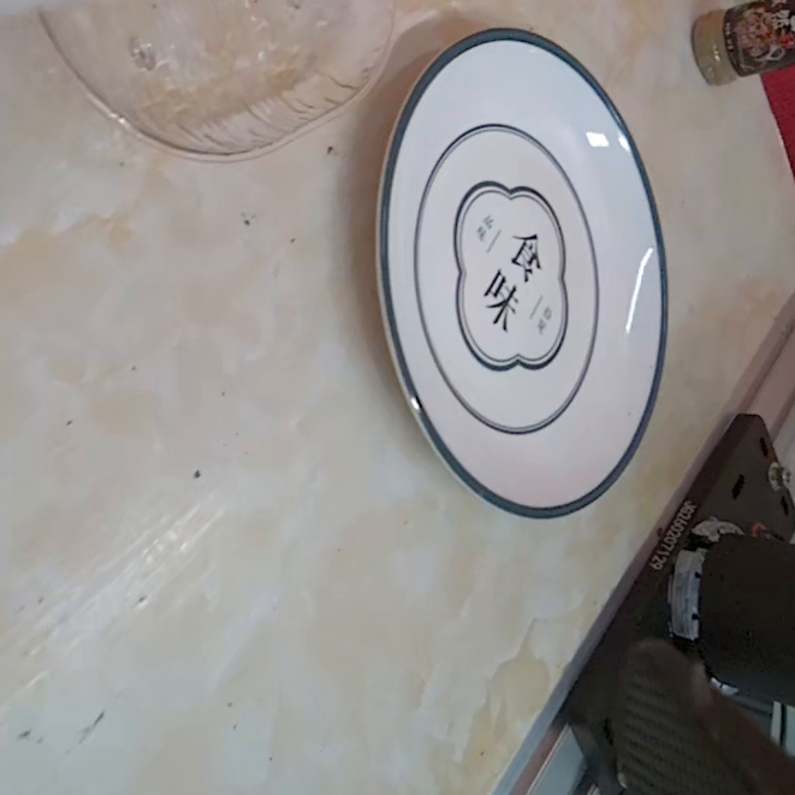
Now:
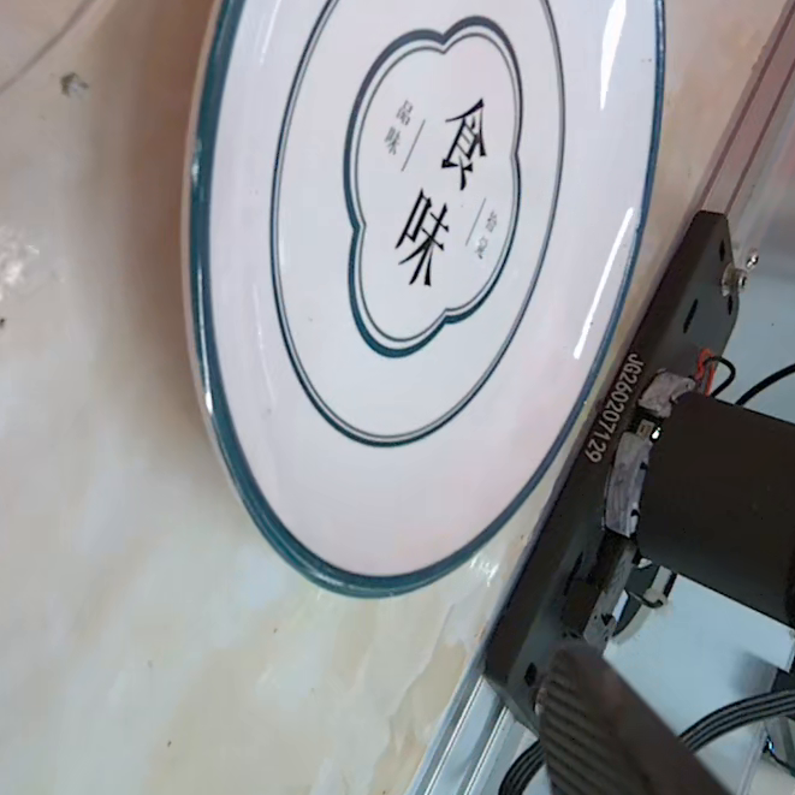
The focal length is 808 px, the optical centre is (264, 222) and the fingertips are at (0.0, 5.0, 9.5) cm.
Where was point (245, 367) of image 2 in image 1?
[404, 320]
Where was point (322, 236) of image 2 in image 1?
[441, 268]
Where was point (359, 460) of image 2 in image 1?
[468, 421]
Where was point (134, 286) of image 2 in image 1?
[350, 253]
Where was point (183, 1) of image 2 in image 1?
[377, 130]
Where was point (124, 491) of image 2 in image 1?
[333, 360]
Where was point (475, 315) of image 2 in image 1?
[541, 371]
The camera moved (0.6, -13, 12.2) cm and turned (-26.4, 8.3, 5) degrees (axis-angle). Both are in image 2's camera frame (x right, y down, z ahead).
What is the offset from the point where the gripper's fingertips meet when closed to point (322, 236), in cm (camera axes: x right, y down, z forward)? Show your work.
In image 1: (441, 268)
Lens distortion: small
Without the rotation = (441, 268) rotated by (26.4, -8.3, -5) degrees = (316, -132)
Shift in y = -132 - 236 = -368 px
Pixels from centre = -132 - 222 = -354 px
Depth = (focal length * move down - pixels from centre * move ahead) / shift = (808 * (-13) - (-354) * 12.2) / (-368) = (-10504 - (-4318.8)) / (-368) = -6185.2 / (-368) = 16.8 cm
Right of the camera = (x - centre x) * depth / focal length = (322 - 264) * 16.8 / 808 = 1.2 cm
Down from the camera = (y - centre y) * depth / focal length = (236 - 222) * 16.8 / 808 = 0.3 cm
Offset = (right, down, depth) - fingertips = (1.2, 0.3, 16.8) - (0.0, 5.0, 9.5) = (1.2, -4.7, 7.3) cm
Between the fingers? no
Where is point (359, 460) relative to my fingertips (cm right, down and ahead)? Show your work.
In image 1: (468, 421)
Lens distortion: small
Without the rotation = (468, 421) rotated by (26.4, -8.3, -5) degrees = (345, 28)
Shift in y = 28 - 460 = -432 px
Pixels from centre = 28 - 222 = -194 px
Depth = (focal length * move down - pixels from centre * move ahead) / shift = (808 * (-13) - (-194) * 12.2) / (-432) = (-10504 - (-2366.8)) / (-432) = -8137.2 / (-432) = 18.8 cm
Right of the camera ~ 2.2 cm
Down from the camera ~ 5.2 cm
Offset = (right, down, depth) - fingertips = (2.2, 5.2, 18.8) - (0.0, 5.0, 9.5) = (2.2, 0.2, 9.3) cm
Between the fingers? no
